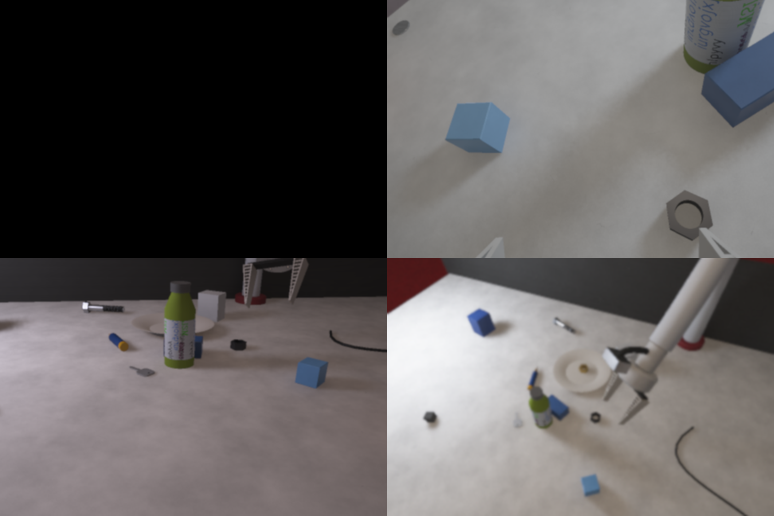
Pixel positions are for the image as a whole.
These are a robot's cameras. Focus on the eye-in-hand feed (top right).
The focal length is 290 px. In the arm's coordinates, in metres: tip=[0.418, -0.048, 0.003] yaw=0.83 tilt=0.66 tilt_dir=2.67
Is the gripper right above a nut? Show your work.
Nut: pixel (696, 203)
Spot straight below the gripper: (628, 254)
Offset right in the image ≈ 0.047 m
Offset up in the image ≈ 0.026 m
Image right, in the arm's axes = (cos(yaw), sin(yaw)) = (cos(0.83), sin(0.83)) = (0.675, 0.738)
Image up, in the arm's axes = (-sin(yaw), cos(yaw)) = (-0.738, 0.675)
Move = offset right · image right + offset up · image up = 0.047 · (0.675, 0.738) + 0.026 · (-0.738, 0.675) = (0.013, 0.052) m
New position = tip + move = (0.418, -0.048) + (0.013, 0.052) = (0.431, 0.004) m
Distance to move = √(0.013² + 0.052²) = 0.054 m
Lined up (within 0.02 m)? 0.054 ≥ 0.02, so no
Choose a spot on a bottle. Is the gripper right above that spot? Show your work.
Bottle: pixel (724, 5)
Spot straight below the gripper: (628, 254)
Offset right in the image ≈ 0.079 m
Offset up in the image ≈ 0.126 m
Image right, in the arm's axes = (cos(yaw), sin(yaw)) = (cos(0.83), sin(0.83)) = (0.675, 0.738)
Image up, in the arm's axes = (-sin(yaw), cos(yaw)) = (-0.738, 0.675)
Move = offset right · image right + offset up · image up = 0.079 · (0.675, 0.738) + 0.126 · (-0.738, 0.675) = (-0.040, 0.143) m
New position = tip + move = (0.418, -0.048) + (-0.040, 0.143) = (0.378, 0.095) m
Distance to move = √((-0.040)² + 0.143²) = 0.148 m
Lined up (within 0.02 m)? 0.148 ≥ 0.02, so no
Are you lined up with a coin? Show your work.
Coin: pixel (401, 28)
Spot straight below the gripper: (628, 254)
Offset right in the image ≈ -0.260 m
Offset up in the image ≈ 0.266 m
Image right, in the arm's axes = (cos(yaw), sin(yaw)) = (cos(0.83), sin(0.83)) = (0.675, 0.738)
Image up, in the arm's axes = (-sin(yaw), cos(yaw)) = (-0.738, 0.675)
Move = offset right · image right + offset up · image up = -0.260 · (0.675, 0.738) + 0.266 · (-0.738, 0.675) = (-0.372, -0.012) m
New position = tip + move = (0.418, -0.048) + (-0.372, -0.012) = (0.046, -0.060) m
Distance to move = √((-0.372)² + (-0.012)²) = 0.372 m
Lined up (within 0.02 m)? 0.372 ≥ 0.02, so no
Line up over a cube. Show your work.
Cube: pixel (478, 128)
Spot straight below the gripper: (628, 254)
Offset right in the image ≈ -0.104 m
Offset up in the image ≈ 0.092 m
Image right, in the arm's axes = (cos(yaw), sin(yaw)) = (cos(0.83), sin(0.83)) = (0.675, 0.738)
Image up, in the arm's axes = (-sin(yaw), cos(yaw)) = (-0.738, 0.675)
Move = offset right · image right + offset up · image up = -0.104 · (0.675, 0.738) + 0.092 · (-0.738, 0.675) = (-0.138, -0.015) m
New position = tip + move = (0.418, -0.048) + (-0.138, -0.015) = (0.280, -0.063) m
Distance to move = √((-0.138)² + (-0.015)²) = 0.139 m
Lined up already (within 0.02 m)? 0.139 ≥ 0.02, so no
